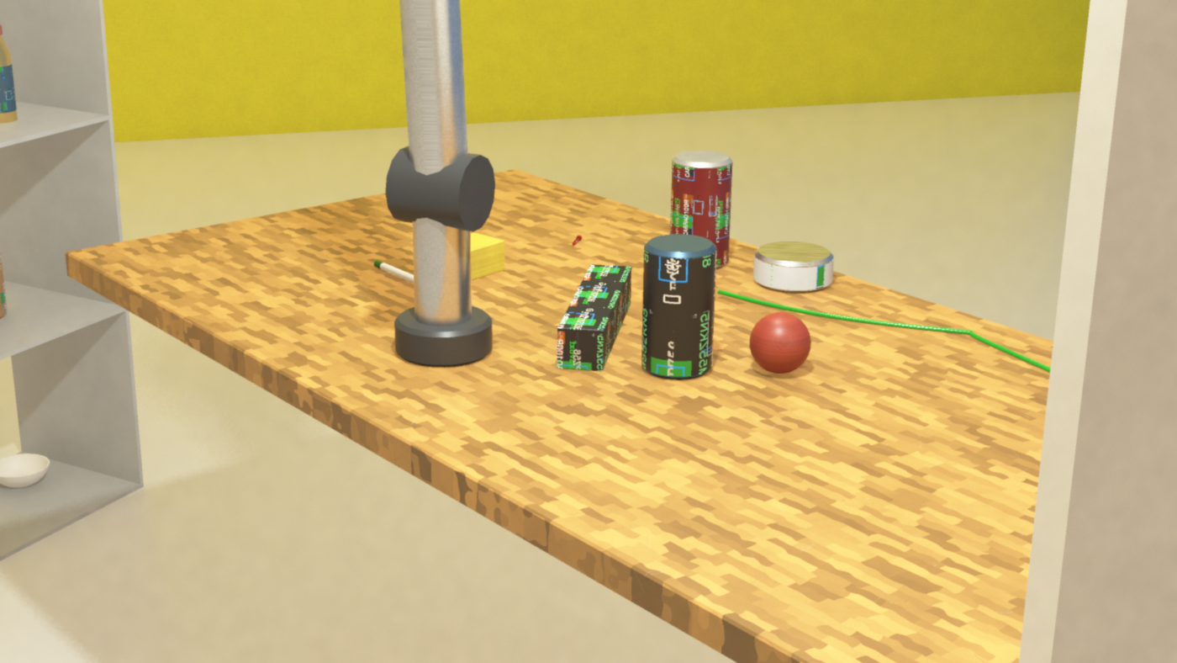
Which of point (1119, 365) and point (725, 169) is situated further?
point (725, 169)

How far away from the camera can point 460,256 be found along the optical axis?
5.120 feet

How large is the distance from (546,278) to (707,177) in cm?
20.6

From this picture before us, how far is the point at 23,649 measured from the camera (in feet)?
7.50

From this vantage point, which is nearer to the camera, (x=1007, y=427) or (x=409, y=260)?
(x=1007, y=427)

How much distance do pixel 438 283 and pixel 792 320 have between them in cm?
32.7

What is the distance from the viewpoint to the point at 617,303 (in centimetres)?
164.4

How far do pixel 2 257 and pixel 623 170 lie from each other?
233.2 cm

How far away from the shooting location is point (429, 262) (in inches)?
61.29

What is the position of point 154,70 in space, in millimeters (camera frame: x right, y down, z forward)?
(-1296, -779, 5047)

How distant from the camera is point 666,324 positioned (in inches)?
60.17

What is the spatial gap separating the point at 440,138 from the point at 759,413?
0.38 m

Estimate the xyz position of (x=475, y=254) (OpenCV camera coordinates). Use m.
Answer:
(-0.121, -0.083, 1.817)

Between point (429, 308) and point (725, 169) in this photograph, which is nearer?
point (429, 308)

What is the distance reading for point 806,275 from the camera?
178.1 centimetres

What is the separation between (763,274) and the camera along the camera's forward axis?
1798mm

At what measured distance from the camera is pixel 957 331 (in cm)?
167.4
